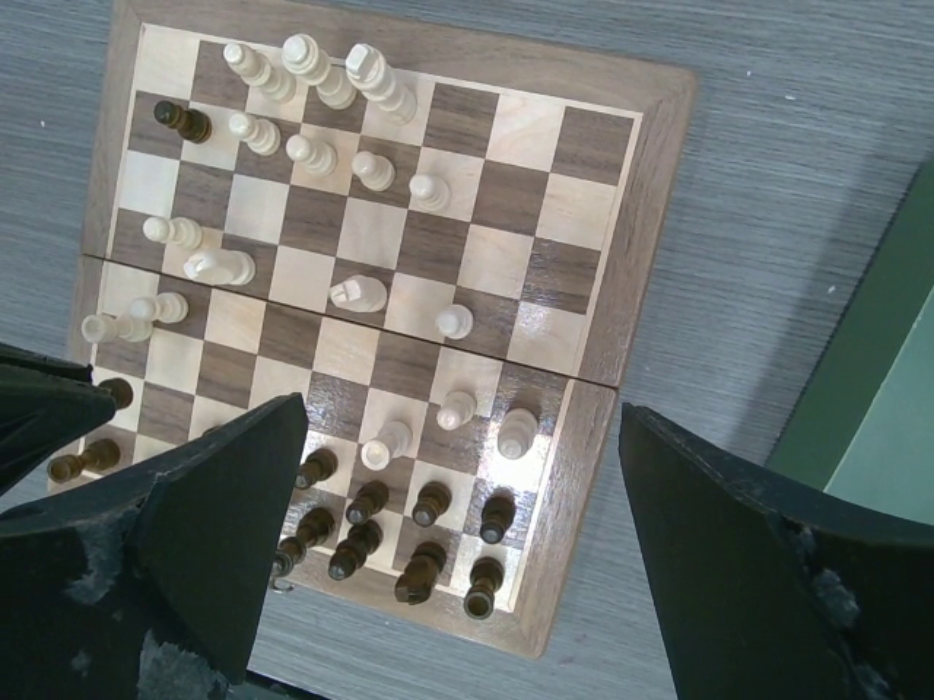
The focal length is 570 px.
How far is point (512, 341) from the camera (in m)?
0.266
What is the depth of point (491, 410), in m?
0.271
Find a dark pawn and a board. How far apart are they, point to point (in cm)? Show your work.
Dark pawn: at (193, 124), depth ≈ 27.1 cm
Board: at (552, 142), depth ≈ 25.5 cm
Offset across the image ≈ 17.0 cm
Depth offset = 27.1 − 25.5 = 1.6 cm
Total distance = √(offset across the image² + depth offset²) = √(17.0² + 1.6²) = 17.1 cm
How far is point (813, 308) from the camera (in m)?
0.267
